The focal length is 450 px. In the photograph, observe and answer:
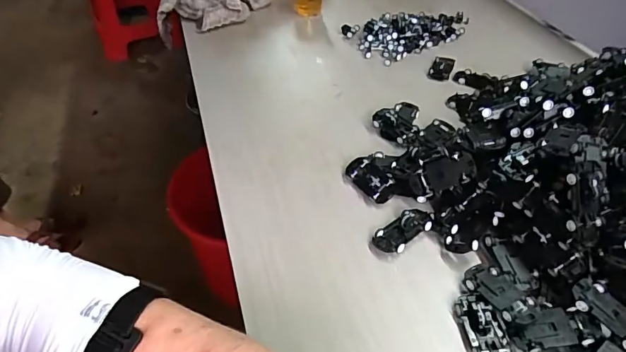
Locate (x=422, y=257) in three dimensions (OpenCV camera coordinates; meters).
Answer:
(0.102, 0.076, 0.422)

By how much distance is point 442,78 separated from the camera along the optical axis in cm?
65.8

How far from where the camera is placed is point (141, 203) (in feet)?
4.839

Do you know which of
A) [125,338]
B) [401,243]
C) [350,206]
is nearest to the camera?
[125,338]

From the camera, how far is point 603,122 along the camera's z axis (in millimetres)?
405

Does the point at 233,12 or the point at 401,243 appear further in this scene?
the point at 233,12

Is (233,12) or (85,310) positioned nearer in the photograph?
(85,310)

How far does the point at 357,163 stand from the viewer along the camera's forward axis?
0.500 metres

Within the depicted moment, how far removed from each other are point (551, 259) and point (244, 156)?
33.6cm

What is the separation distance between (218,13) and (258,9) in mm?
89

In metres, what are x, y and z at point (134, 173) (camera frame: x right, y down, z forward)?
(-0.587, -0.008, 1.490)

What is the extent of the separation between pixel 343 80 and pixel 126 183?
1068 mm

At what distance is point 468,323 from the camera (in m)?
0.375

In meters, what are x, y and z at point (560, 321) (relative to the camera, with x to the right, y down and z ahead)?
(0.197, 0.115, 0.360)

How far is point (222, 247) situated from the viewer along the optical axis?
90.6 centimetres

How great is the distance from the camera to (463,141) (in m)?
0.474

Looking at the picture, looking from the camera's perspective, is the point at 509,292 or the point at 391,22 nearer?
the point at 509,292

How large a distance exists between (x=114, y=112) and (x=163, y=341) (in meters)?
1.662

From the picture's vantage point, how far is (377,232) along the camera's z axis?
438mm

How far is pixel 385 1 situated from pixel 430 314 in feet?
2.150

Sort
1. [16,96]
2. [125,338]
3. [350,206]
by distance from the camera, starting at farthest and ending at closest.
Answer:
1. [16,96]
2. [350,206]
3. [125,338]

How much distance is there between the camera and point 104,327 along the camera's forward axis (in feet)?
0.943

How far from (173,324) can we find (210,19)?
569 mm
